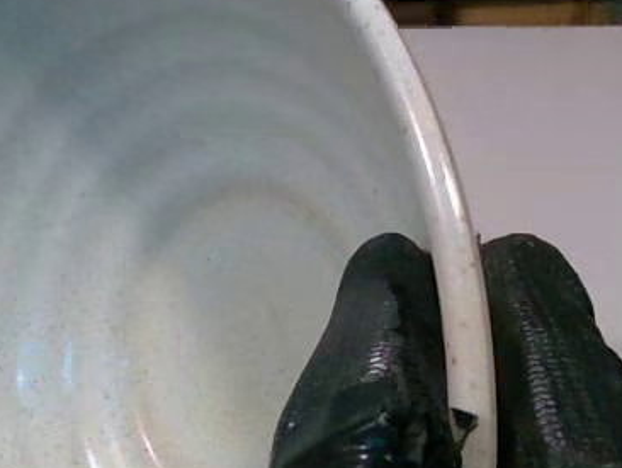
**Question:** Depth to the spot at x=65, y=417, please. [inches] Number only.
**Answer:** 6.1

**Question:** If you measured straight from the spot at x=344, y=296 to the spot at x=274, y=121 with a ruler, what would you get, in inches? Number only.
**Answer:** 2.3

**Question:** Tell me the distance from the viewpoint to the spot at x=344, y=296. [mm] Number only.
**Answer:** 75

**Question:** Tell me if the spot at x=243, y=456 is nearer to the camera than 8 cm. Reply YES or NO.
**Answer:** NO

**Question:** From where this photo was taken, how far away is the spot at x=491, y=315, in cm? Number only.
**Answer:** 7.4

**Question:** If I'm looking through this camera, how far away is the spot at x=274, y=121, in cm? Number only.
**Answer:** 12.6

